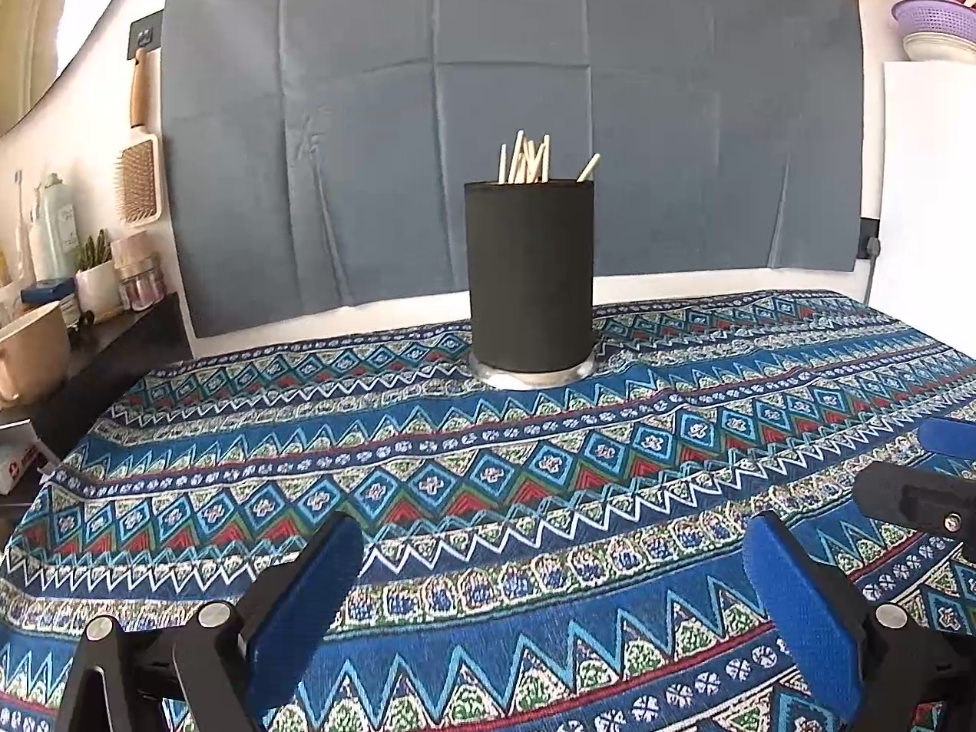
[request] From the camera, how far is the tall black cylindrical holder? Reply in plain English.
[reply] Roughly 35.5 centimeters from the viewpoint.
[request] Could you tell me how far apart the blue patterned tablecloth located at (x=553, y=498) and the tall black cylindrical holder located at (x=530, y=279) really are? Reply in plain English.
[reply] I get 17.2 centimeters.
[request] Could you tell me the width of the tall black cylindrical holder? Reply in plain English.
[reply] Probably around 10.0 centimeters.
[request] Give an estimate of the overall length of the tall black cylindrical holder. Reply in plain English.
[reply] 16.2 centimeters.
[request] what is distance of the blue patterned tablecloth to the camera
Reply in plain English.
[reply] Maybe 26.5 centimeters.
